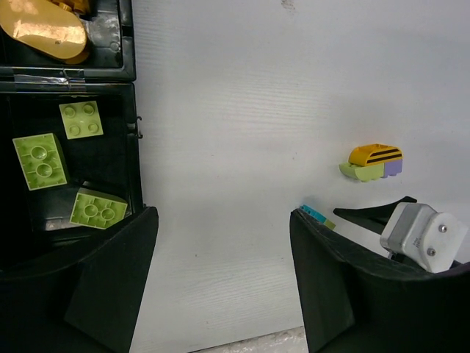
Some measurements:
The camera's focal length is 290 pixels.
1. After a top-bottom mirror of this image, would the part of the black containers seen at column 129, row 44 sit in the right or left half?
left
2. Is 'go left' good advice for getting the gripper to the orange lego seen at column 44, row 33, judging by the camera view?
yes
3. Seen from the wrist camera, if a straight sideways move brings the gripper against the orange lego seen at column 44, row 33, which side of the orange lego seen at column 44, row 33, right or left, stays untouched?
left
